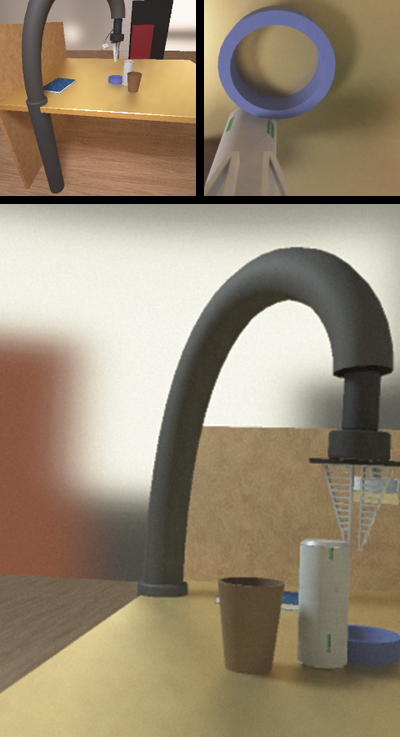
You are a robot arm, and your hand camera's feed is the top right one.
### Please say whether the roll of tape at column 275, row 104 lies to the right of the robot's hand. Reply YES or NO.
YES

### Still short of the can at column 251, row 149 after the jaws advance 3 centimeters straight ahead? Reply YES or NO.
YES

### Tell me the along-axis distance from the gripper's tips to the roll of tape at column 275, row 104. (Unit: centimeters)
10.5 centimeters

